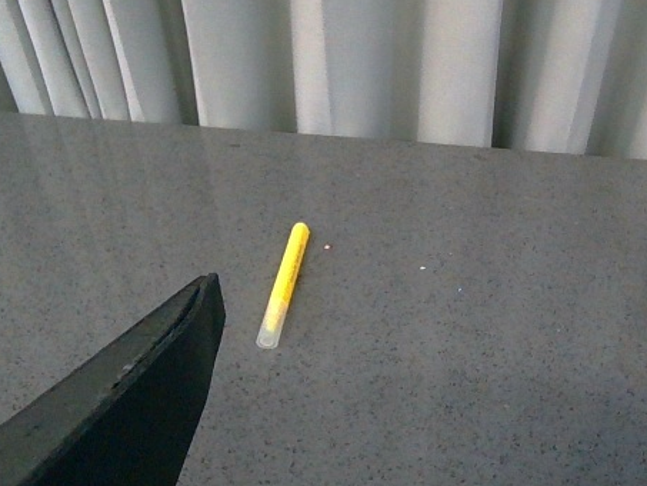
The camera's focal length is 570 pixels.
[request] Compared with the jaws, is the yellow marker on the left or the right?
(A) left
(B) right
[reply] A
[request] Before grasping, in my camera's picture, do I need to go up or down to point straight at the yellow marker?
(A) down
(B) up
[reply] A
